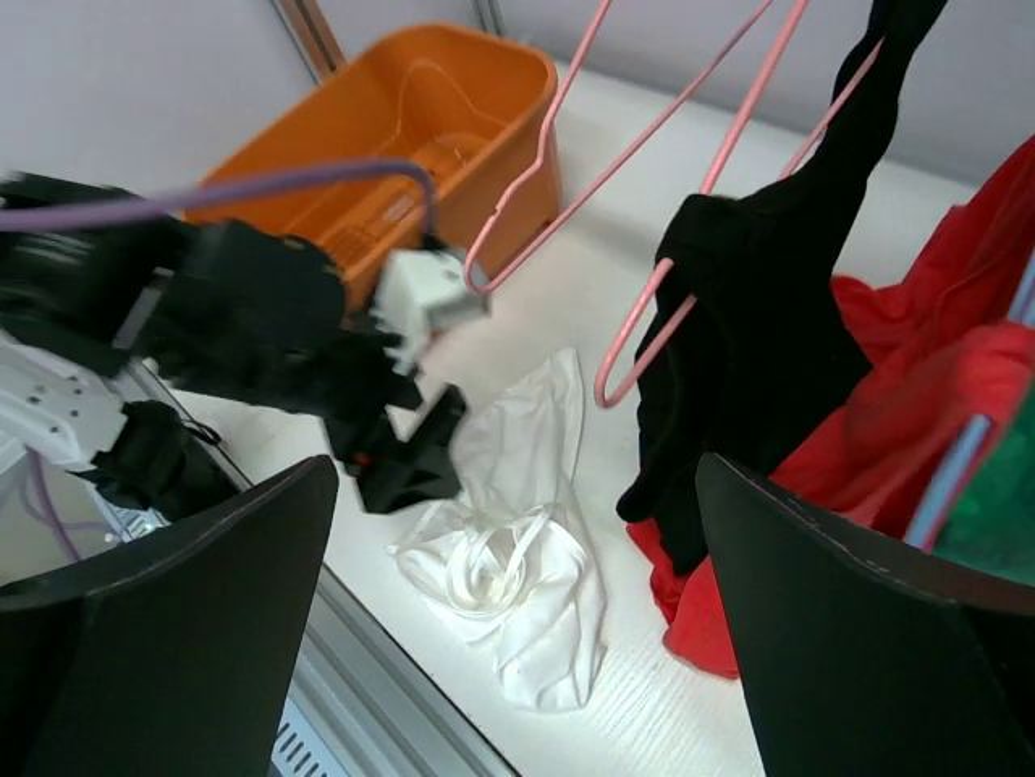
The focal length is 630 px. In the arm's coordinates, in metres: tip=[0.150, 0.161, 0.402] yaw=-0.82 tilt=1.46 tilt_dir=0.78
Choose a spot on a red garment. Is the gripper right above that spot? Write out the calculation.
Red garment: at (950, 365)
Going straight down, the gripper lands at: (633, 698)
Gap right in the picture ~ 0.137 m
Gap up in the picture ~ 0.061 m
Picture right, in the arm's axes = (cos(yaw), sin(yaw)) = (cos(-0.82), sin(-0.82)) = (0.682, -0.731)
Picture up, in the arm's axes = (-sin(yaw), cos(yaw)) = (0.731, 0.682)
Move = gap right * picture right + gap up * picture up = 0.137 * (0.682, -0.731) + 0.061 * (0.731, 0.682) = (0.138, -0.059) m
New position = tip + move = (0.150, 0.161) + (0.138, -0.059) = (0.288, 0.102) m
Length of the move = sqrt(0.138**2 + (-0.059)**2) = 0.150 m
Lined up (within 0.02 m)? 0.150 >= 0.02, so no
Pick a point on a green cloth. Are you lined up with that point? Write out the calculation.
Green cloth: at (987, 534)
Going straight down, the gripper lands at: (633, 698)
Gap right in the picture ~ 0.216 m
Gap up in the picture ~ 0.061 m
Picture right, in the arm's axes = (cos(yaw), sin(yaw)) = (cos(-0.82), sin(-0.82)) = (0.682, -0.731)
Picture up, in the arm's axes = (-sin(yaw), cos(yaw)) = (0.731, 0.682)
Move = gap right * picture right + gap up * picture up = 0.216 * (0.682, -0.731) + 0.061 * (0.731, 0.682) = (0.192, -0.116) m
New position = tip + move = (0.150, 0.161) + (0.192, -0.116) = (0.342, 0.045) m
Length of the move = sqrt(0.192**2 + (-0.116)**2) = 0.224 m
Lined up (within 0.02 m)? 0.224 >= 0.02, so no
